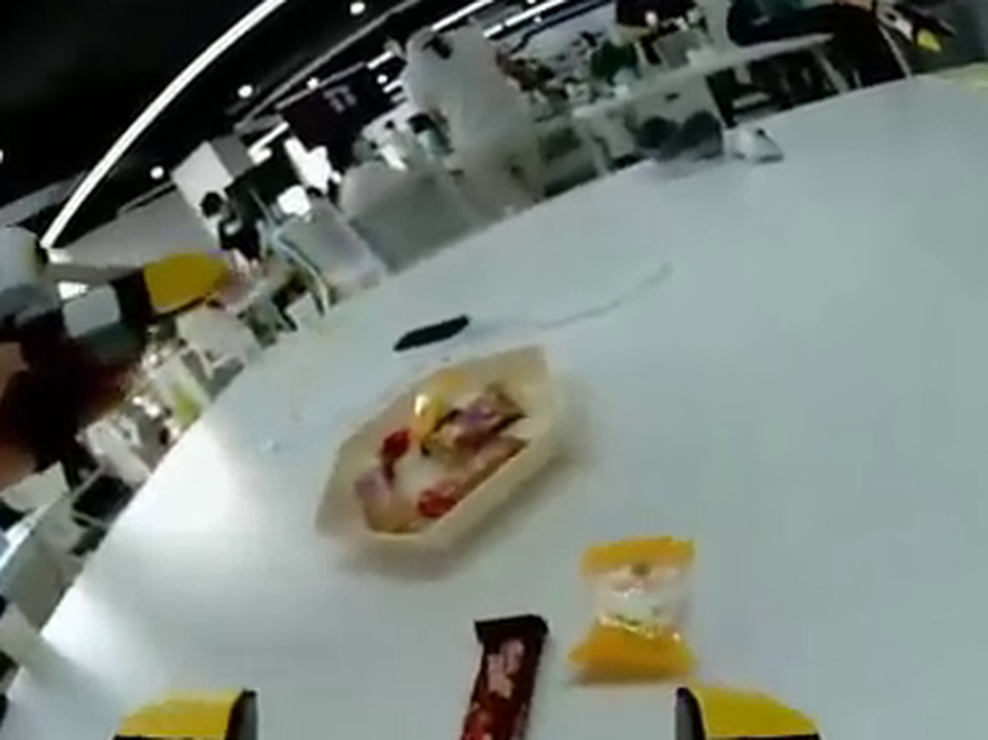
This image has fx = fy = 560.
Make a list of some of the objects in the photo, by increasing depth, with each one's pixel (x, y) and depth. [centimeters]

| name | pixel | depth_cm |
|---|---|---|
| yellow snack packet | [639, 587] | 22.3 |
| beige paper tray | [526, 372] | 43.1 |
| white ghost toy | [754, 145] | 61.2 |

